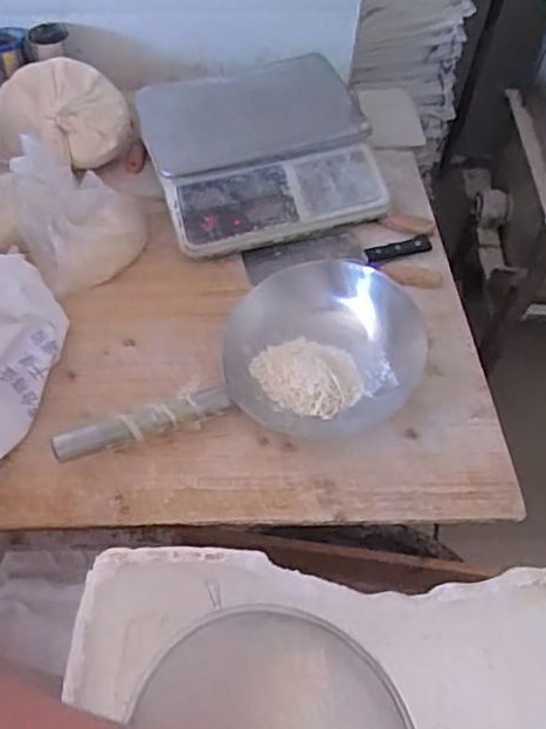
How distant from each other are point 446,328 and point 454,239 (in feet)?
3.46

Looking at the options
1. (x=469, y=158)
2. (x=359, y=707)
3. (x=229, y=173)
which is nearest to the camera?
(x=359, y=707)

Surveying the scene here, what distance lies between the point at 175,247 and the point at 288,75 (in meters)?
0.39

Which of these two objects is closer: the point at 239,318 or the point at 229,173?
the point at 239,318

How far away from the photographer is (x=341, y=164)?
3.235ft

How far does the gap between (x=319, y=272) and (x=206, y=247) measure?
19.3 centimetres

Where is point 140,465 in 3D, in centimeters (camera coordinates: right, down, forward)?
(-15.4, 11.6, 75.6)

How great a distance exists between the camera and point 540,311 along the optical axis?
5.023 feet

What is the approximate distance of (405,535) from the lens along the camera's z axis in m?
0.99

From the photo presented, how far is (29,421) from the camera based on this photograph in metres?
0.78

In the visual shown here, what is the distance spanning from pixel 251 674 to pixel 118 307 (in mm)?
521

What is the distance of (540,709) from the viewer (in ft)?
2.34

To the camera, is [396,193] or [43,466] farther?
[396,193]

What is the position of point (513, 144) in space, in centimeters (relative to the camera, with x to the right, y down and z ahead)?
(61.3, -56.5, 172.0)

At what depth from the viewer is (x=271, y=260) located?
96.5 centimetres

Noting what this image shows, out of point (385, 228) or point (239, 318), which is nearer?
point (239, 318)

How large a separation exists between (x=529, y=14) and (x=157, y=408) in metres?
1.36

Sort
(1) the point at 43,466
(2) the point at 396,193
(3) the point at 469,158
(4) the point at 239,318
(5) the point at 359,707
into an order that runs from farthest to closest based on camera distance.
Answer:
(3) the point at 469,158
(2) the point at 396,193
(4) the point at 239,318
(1) the point at 43,466
(5) the point at 359,707

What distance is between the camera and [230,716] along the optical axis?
537 mm

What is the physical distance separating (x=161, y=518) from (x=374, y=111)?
83.4 centimetres

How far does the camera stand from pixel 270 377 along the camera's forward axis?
837mm

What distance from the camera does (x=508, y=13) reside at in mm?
1521

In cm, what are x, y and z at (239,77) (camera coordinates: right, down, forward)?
(-5.7, -48.2, 108.2)
